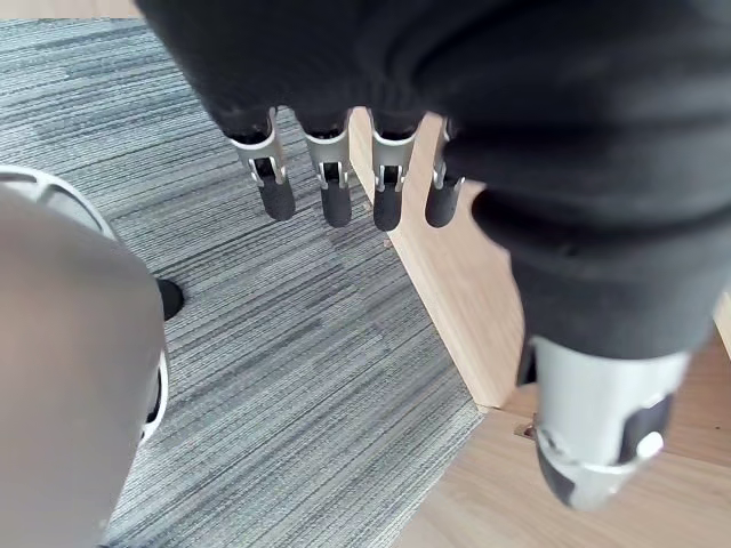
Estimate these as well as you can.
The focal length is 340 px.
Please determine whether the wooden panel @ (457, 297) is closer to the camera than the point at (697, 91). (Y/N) N
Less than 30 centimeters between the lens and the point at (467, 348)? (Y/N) N
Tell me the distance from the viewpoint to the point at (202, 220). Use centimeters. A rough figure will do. 55 centimeters or so.
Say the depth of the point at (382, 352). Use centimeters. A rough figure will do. I'd estimate 65 centimeters.
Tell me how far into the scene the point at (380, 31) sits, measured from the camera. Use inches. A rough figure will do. Maybe 2 inches.
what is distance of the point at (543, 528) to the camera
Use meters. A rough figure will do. Roughly 0.44 meters.
